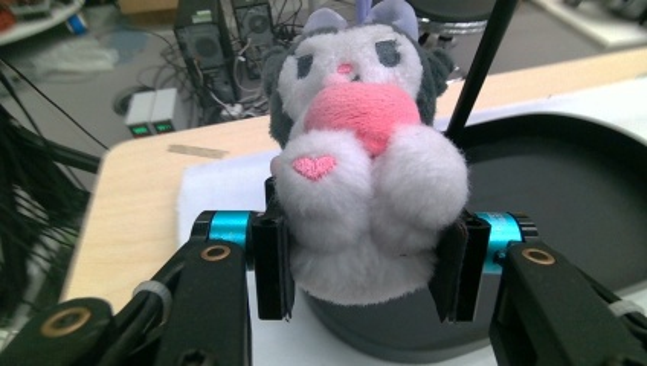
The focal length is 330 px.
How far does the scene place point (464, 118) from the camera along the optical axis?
249mm

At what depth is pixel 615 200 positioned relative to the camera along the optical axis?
0.27 metres

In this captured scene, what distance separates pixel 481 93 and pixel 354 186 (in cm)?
38.7

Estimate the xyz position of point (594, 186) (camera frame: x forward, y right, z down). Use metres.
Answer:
(0.275, 0.227, 0.003)

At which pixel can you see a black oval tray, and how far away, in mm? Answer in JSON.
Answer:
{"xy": [563, 206], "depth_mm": 264}

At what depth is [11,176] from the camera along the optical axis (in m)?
0.85

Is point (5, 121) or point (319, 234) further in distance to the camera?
point (5, 121)

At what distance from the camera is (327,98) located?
88 mm

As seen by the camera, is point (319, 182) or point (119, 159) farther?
point (119, 159)

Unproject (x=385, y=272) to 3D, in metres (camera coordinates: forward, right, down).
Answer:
(0.083, 0.015, 0.022)

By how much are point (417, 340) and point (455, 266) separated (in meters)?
0.14

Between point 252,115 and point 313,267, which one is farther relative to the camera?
point 252,115

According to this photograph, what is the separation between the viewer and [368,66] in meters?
0.09

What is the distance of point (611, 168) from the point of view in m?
0.28

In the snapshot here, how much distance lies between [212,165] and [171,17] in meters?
2.20

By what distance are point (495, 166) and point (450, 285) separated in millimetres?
249

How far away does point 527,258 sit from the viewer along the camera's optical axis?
0.07 meters

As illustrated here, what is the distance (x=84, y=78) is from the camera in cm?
168.2

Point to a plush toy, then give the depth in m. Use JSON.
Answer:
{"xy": [366, 183], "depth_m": 0.079}
